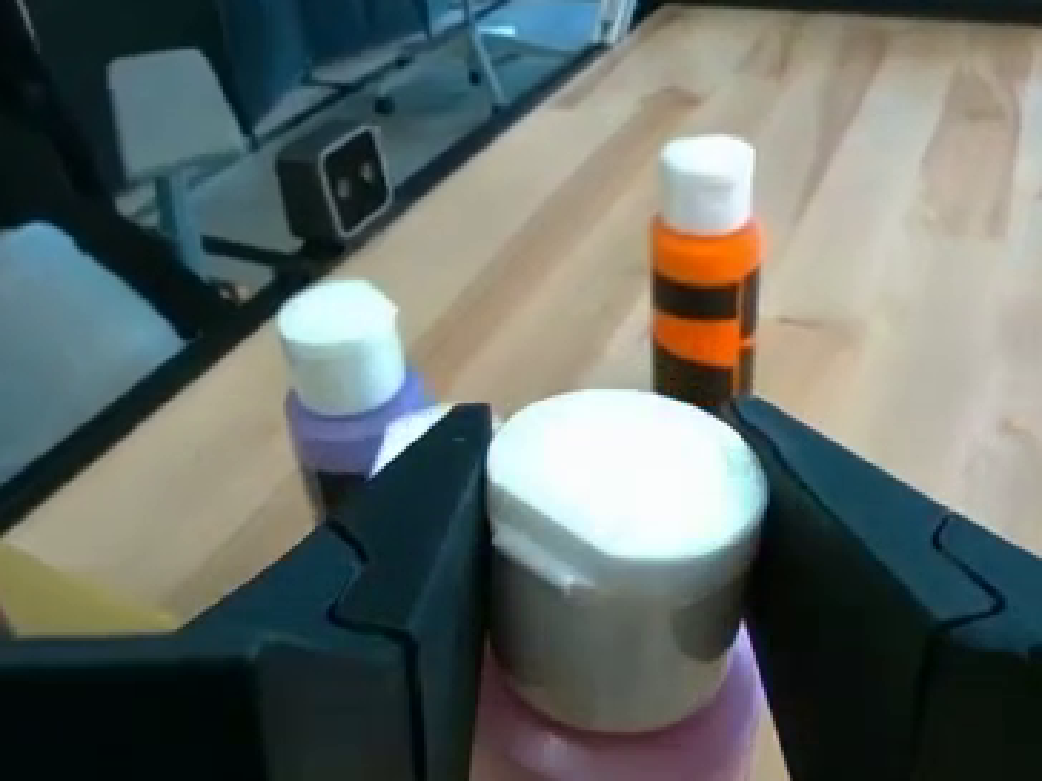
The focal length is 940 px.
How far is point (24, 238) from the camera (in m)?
0.803
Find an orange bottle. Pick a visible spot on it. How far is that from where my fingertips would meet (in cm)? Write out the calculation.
Where the fingertips would meet: pixel (628, 448), depth: about 10.9 cm
Orange bottle: pixel (705, 230), depth: about 27.2 cm
Ahead = object depth - fingertip depth = 27.2 - 10.9 = 16.3 cm
Right of the fingertips: about 3.8 cm
Down from the fingertips: about -3.6 cm
Total distance = sqrt(ahead^2 + right^2 + down^2) = sqrt(16.3^2 + 3.8^2 + (-3.6)^2) = 17.1 cm
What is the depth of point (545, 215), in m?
0.461
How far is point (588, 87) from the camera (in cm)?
61.0
